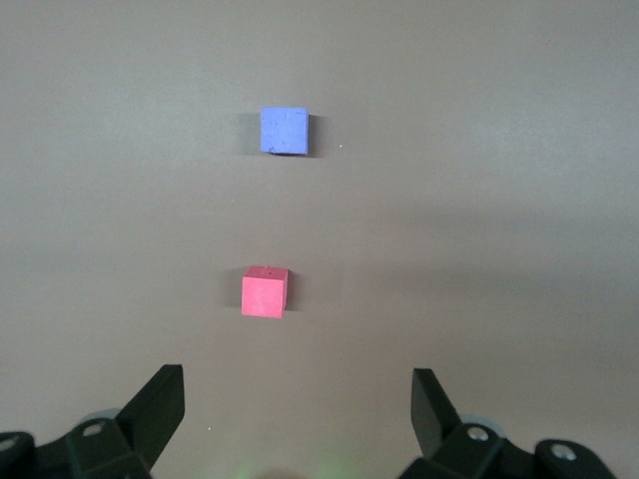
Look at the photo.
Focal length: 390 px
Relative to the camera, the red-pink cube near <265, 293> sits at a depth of 0.566 meters.
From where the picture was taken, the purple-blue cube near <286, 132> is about 0.518 meters away.
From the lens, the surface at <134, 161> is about 0.584 meters away.
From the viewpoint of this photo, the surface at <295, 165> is 0.583 meters away.
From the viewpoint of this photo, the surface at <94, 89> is 0.564 meters away.
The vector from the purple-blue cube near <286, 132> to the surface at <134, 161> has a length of 0.247 meters.
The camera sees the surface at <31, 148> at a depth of 0.582 meters.
